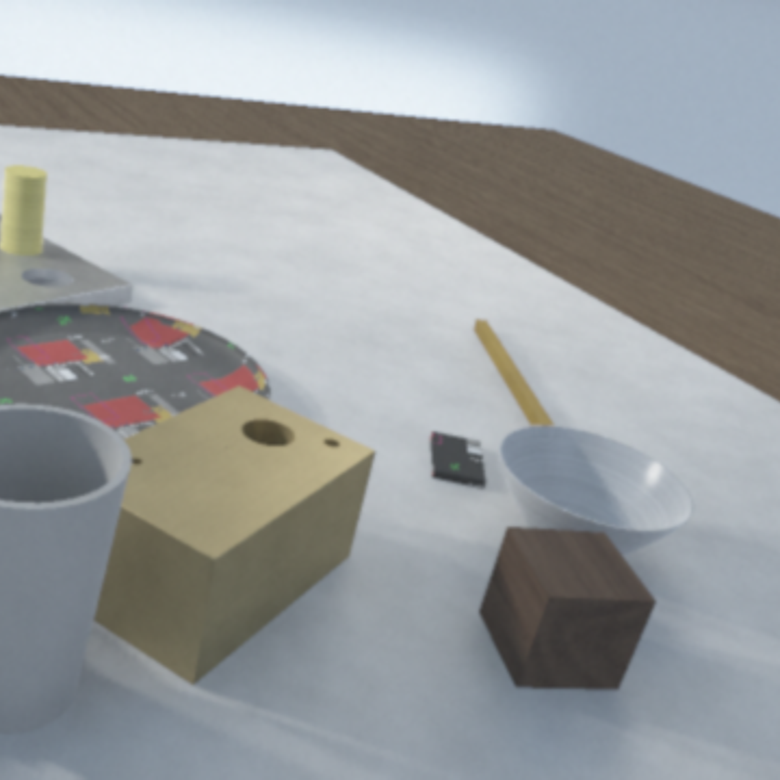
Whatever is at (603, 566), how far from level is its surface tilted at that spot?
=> 0 degrees.
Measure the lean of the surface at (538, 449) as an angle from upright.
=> 32 degrees.
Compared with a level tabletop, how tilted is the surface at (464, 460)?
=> 0 degrees.
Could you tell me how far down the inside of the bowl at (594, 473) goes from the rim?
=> 0.04 metres.
